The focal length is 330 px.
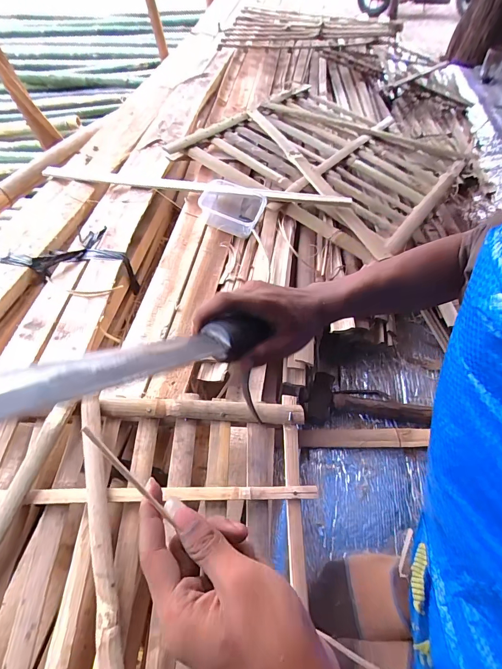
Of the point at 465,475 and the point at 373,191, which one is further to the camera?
the point at 373,191

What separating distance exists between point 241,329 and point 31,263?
0.406 metres

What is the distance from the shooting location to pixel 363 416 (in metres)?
0.554

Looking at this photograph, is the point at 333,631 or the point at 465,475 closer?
the point at 465,475

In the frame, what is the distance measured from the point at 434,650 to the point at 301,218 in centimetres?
60.0

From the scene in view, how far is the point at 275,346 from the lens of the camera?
0.306m

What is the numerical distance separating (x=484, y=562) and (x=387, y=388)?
1.104 ft

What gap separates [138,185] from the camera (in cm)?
63.4

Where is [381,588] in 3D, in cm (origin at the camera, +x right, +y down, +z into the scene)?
(15.7, 30.5, 40.2)

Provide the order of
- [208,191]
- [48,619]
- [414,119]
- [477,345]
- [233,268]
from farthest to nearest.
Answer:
[414,119] → [208,191] → [233,268] → [48,619] → [477,345]

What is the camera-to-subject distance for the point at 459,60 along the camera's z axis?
4.122 feet

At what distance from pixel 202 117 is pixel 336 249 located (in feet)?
1.762

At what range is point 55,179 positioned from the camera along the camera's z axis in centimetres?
65.2

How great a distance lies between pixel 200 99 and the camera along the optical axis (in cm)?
93.0

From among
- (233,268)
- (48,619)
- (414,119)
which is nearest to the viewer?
(48,619)

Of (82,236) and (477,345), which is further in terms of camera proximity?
(82,236)

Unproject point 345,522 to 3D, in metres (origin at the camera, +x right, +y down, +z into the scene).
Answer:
(0.133, 0.265, 0.473)

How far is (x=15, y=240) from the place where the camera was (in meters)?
0.538

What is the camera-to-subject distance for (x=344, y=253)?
1.965 ft

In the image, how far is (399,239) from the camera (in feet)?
1.965

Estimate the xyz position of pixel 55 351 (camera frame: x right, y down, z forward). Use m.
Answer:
(-0.255, 0.022, 0.435)

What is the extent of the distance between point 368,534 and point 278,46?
4.126 ft

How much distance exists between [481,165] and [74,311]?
1042mm
